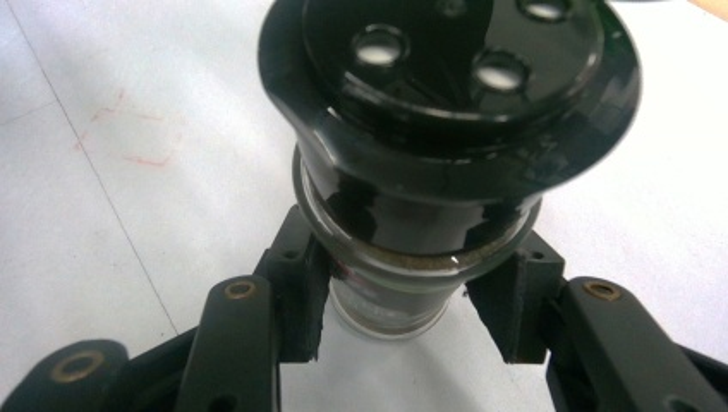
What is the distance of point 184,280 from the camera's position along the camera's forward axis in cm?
13.3

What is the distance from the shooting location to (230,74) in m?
0.178

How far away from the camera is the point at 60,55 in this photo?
0.599ft

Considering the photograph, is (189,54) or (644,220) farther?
(189,54)

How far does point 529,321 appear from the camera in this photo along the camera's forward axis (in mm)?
73

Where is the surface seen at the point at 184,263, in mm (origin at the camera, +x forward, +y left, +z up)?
(136, 65, -21)

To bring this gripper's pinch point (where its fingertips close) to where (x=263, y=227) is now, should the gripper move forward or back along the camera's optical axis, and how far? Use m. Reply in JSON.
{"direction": "forward", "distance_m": 0.030}

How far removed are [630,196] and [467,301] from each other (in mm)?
83

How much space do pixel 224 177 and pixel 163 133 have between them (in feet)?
0.123

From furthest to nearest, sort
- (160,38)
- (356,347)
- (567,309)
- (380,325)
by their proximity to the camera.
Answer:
1. (160,38)
2. (356,347)
3. (380,325)
4. (567,309)

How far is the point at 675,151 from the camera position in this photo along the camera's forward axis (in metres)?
0.160

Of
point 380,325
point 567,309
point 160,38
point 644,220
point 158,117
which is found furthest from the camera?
point 160,38

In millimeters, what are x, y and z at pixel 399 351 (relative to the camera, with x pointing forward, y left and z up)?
(123, -12, -48)

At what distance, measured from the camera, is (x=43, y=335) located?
0.406 ft

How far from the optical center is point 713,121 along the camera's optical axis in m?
0.167

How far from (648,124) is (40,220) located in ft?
0.843

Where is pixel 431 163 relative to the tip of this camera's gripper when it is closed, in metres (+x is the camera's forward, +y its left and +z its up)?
(-0.076, 0.002, 0.011)

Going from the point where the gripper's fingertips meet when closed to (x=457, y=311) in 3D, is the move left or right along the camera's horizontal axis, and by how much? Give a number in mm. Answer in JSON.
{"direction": "right", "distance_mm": 24}

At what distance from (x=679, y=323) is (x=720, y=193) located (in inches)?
2.47

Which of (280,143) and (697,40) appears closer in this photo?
(280,143)

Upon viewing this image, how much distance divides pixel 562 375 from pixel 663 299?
9.8 cm

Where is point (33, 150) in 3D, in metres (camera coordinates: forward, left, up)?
(0.157, 0.140, 0.024)

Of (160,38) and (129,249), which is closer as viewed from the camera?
(129,249)

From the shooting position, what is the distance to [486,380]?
11.9 centimetres

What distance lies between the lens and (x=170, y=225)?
0.142m

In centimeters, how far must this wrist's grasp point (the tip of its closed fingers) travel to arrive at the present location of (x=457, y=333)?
4.5

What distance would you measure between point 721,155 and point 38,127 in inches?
11.66
